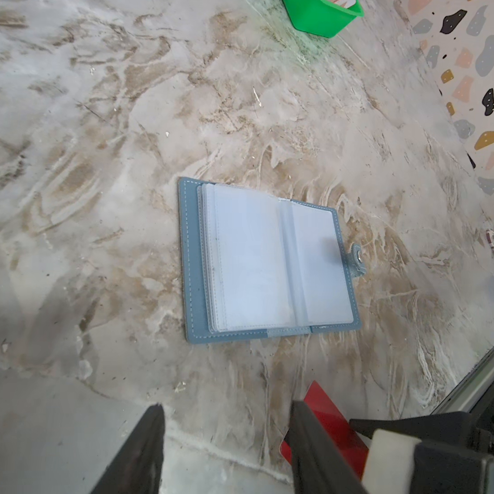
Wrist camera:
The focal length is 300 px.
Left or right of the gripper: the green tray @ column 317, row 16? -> right
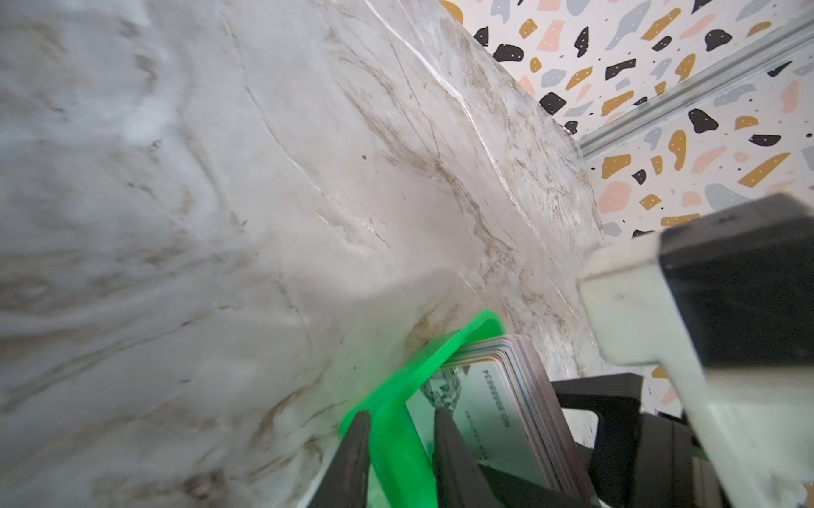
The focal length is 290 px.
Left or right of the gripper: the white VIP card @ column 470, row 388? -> right
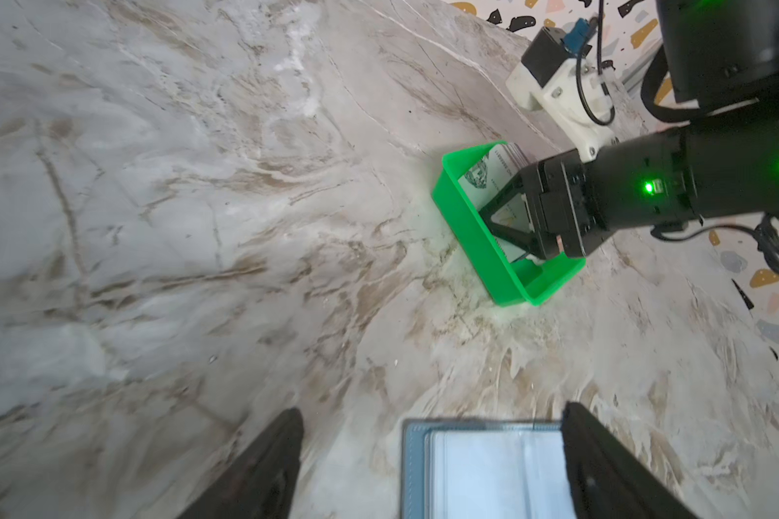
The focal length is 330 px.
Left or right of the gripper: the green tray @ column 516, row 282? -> right
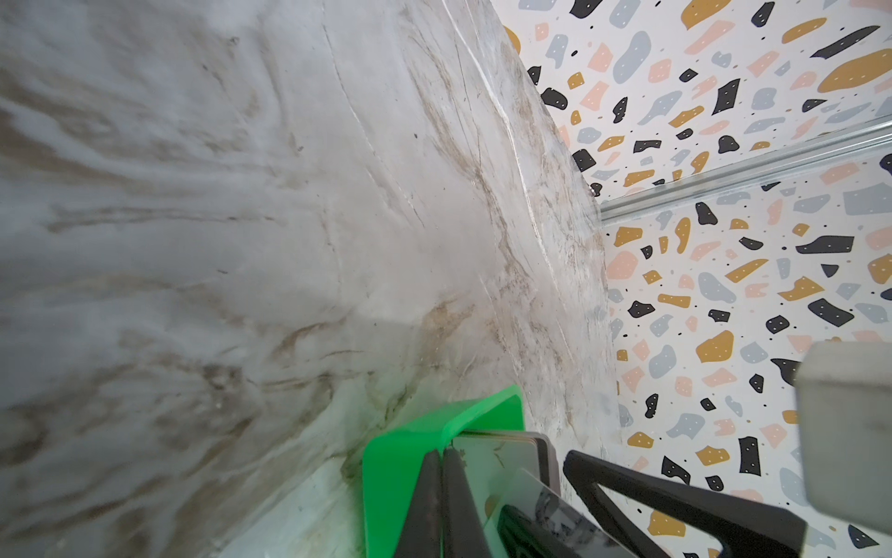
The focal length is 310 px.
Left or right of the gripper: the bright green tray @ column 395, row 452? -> left
